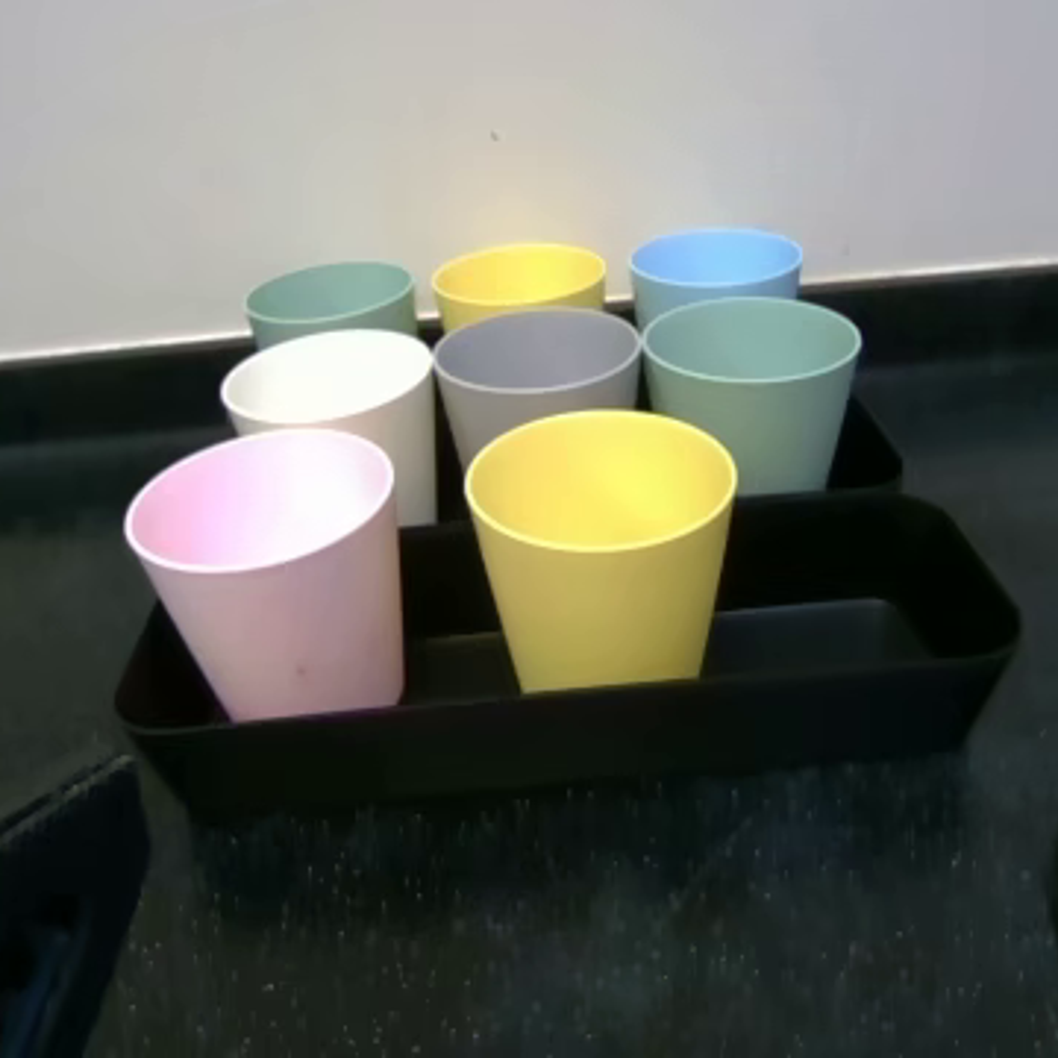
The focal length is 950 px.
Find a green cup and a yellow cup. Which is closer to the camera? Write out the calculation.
Green cup: pixel (753, 357), depth ≈ 41.1 cm
Yellow cup: pixel (603, 486), depth ≈ 33.2 cm
Compare the depths: 33.2 < 41.1
Closer: yellow cup
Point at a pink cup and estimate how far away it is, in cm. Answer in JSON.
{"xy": [263, 518], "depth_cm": 32.6}
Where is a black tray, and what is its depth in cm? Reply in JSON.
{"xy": [865, 633], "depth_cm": 36.1}
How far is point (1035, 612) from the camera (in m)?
0.37
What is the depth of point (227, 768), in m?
0.29
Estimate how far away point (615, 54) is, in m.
0.51
